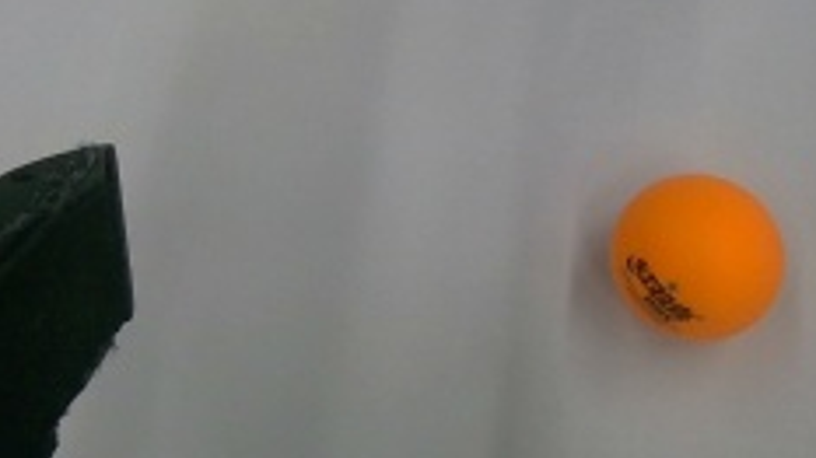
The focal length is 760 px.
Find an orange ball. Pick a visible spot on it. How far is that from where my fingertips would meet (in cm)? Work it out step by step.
Where the fingertips would meet: at (495, 173), depth ~ 11.4 cm
Orange ball: at (698, 256), depth ~ 17.1 cm
Ahead = object depth - fingertip depth = 17.1 - 11.4 = 5.7 cm
Right of the fingertips ~ 5.0 cm
Down from the fingertips ~ 2.3 cm
Total distance = sqrt(ahead**2 + right**2 + down**2) = sqrt(5.7**2 + 5.0**2 + 2.3**2) = 7.9 cm
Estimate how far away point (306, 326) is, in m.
0.218
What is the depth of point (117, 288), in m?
0.080
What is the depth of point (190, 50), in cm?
25.6
